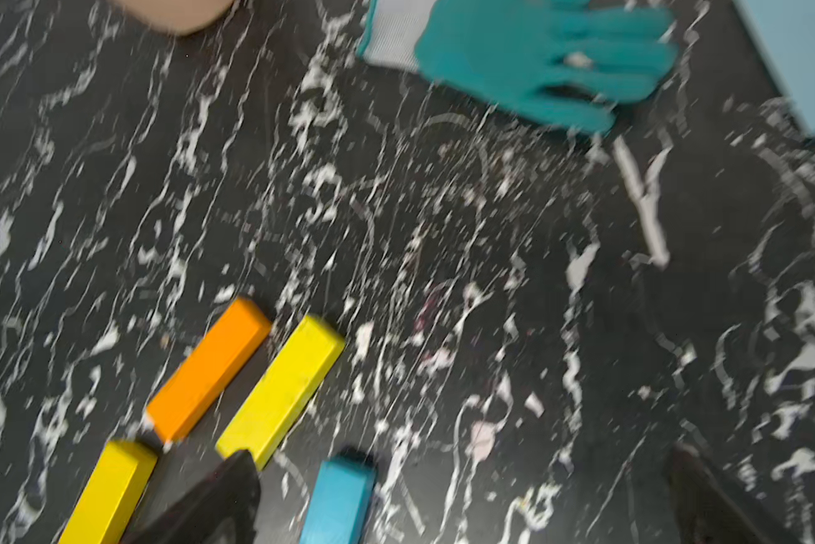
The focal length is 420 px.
You point straight at the teal-blue block at pixel 332,533 after moving 7.4 centimetres left and 15.1 centimetres down.
The along-axis distance from the fingertips to the teal-blue block at pixel 332,533 works out to 7.3 centimetres.
